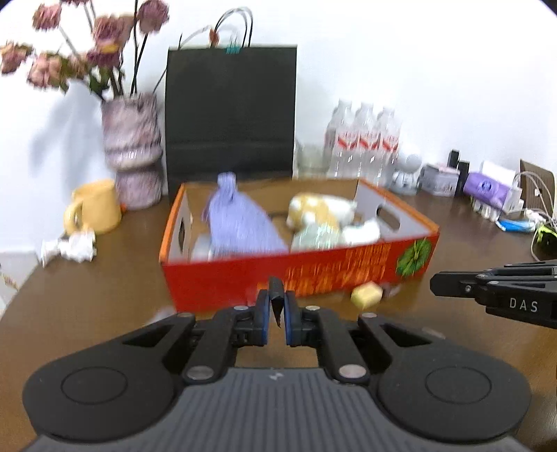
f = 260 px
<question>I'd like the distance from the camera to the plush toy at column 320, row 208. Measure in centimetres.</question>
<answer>38.3 cm.</answer>
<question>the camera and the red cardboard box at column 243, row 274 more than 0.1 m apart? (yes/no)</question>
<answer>Yes.</answer>
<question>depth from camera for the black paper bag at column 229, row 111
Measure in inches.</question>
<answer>17.7 in.</answer>
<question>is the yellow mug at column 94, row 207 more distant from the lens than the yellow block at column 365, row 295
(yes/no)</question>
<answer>Yes.</answer>
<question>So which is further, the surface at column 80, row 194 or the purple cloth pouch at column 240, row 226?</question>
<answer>The surface at column 80, row 194.</answer>
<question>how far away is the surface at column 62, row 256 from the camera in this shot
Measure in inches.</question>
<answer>13.0 in.</answer>
